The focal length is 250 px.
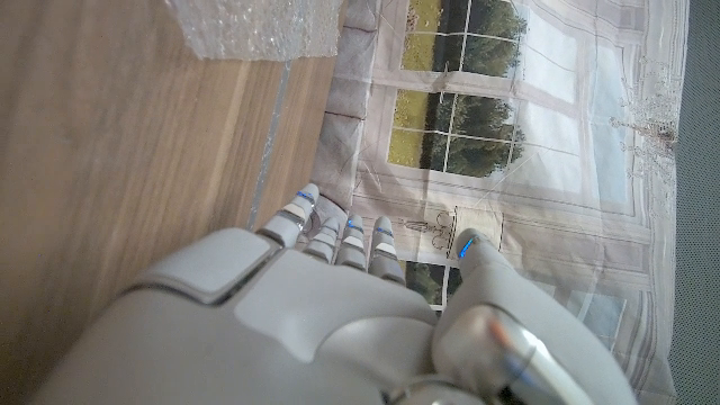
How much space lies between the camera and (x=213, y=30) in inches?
5.31

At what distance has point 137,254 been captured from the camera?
120 mm

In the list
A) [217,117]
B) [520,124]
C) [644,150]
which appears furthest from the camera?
[644,150]

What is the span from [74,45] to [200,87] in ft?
0.206

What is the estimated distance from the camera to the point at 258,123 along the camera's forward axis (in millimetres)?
222

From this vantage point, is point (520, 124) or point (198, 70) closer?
point (198, 70)

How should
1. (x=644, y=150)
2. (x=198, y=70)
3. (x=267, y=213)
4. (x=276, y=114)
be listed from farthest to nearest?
(x=644, y=150) > (x=267, y=213) > (x=276, y=114) > (x=198, y=70)

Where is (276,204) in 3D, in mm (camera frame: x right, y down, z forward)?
(-114, -9, 321)

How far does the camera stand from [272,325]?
0.187 feet

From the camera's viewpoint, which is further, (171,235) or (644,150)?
(644,150)

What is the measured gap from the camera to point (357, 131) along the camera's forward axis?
54.2 centimetres

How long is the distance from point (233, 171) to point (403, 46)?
0.498 meters

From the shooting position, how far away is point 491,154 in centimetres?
52.9

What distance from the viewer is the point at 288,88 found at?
0.283 m

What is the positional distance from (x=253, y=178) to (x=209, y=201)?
69 millimetres

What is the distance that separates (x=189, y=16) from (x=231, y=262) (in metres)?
0.118

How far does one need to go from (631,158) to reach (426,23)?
0.538 meters

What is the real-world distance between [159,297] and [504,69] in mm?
641

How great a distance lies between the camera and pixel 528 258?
541 mm

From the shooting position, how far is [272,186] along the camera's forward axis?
296mm

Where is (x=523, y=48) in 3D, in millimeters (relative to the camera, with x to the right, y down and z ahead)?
(332, -314, 522)

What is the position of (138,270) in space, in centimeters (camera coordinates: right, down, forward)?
(-11.0, 2.7, 12.2)

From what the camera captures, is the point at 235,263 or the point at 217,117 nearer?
the point at 235,263
